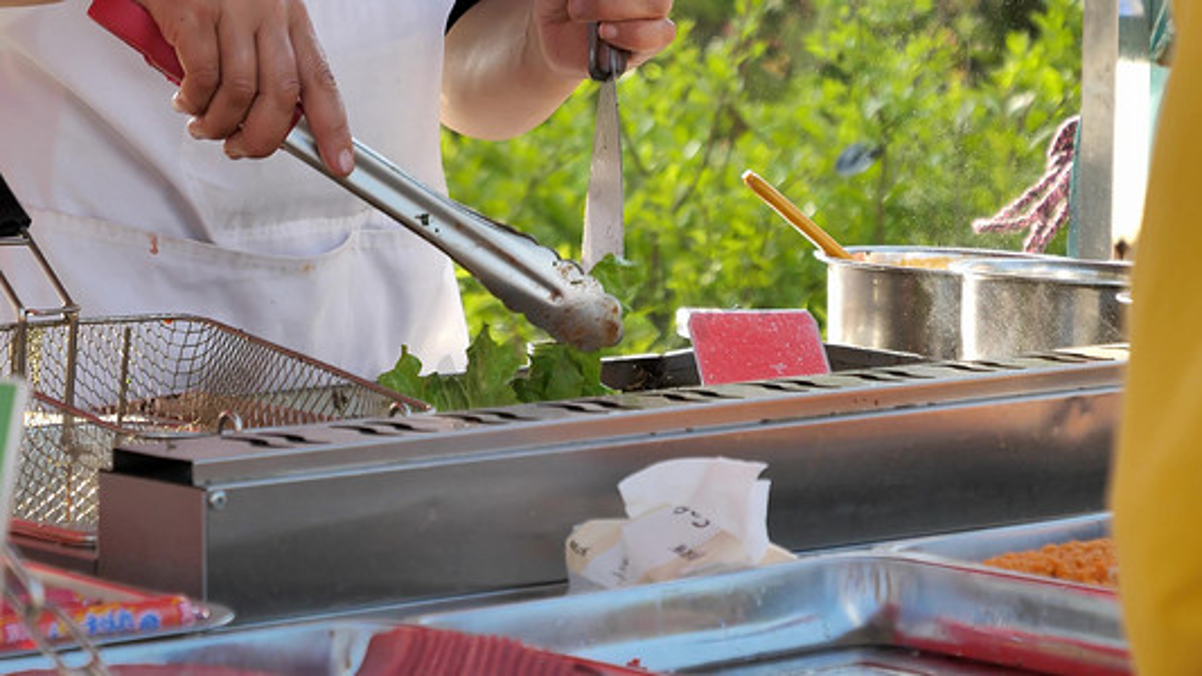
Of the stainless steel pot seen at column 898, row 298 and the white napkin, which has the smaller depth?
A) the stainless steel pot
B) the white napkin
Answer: B
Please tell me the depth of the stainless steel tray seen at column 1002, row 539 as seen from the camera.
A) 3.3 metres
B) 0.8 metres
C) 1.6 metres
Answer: C
